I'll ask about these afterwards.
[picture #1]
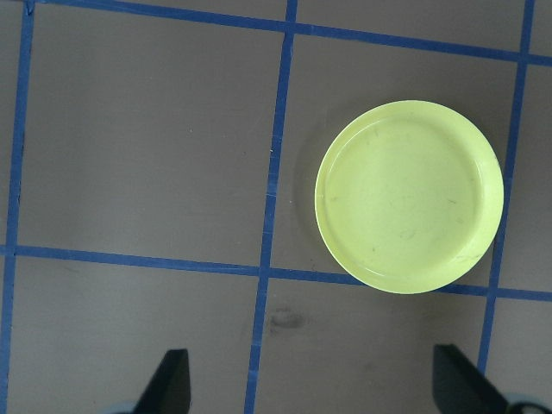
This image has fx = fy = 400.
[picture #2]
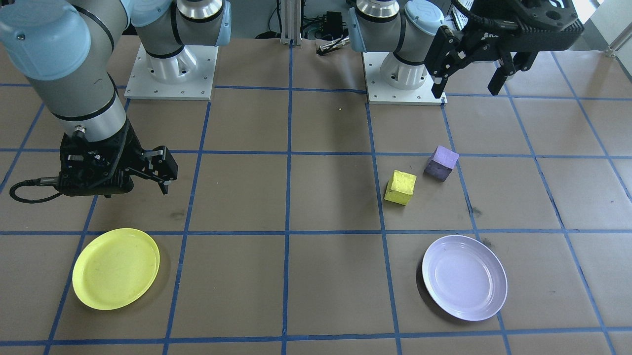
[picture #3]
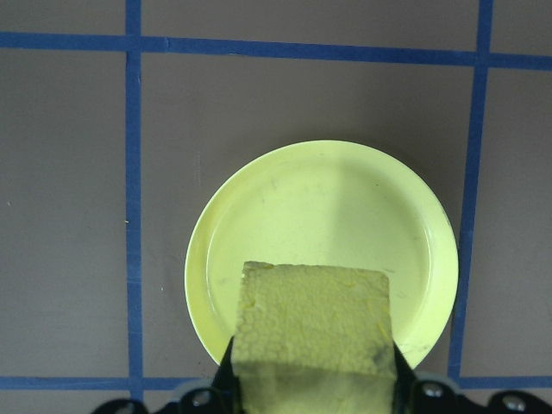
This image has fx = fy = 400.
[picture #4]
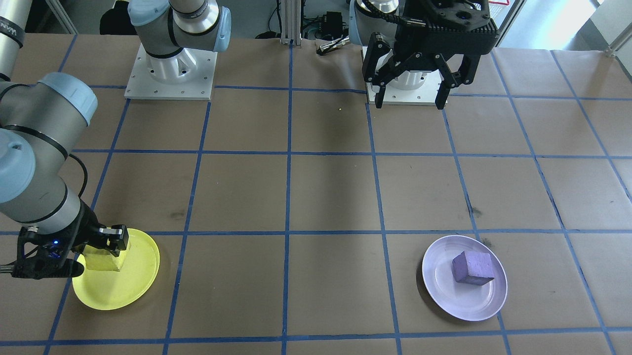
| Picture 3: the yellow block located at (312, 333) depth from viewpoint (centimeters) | 13.3 |
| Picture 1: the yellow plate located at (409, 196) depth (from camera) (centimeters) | 39.4 |
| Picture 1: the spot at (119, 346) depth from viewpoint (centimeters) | 39.2 |
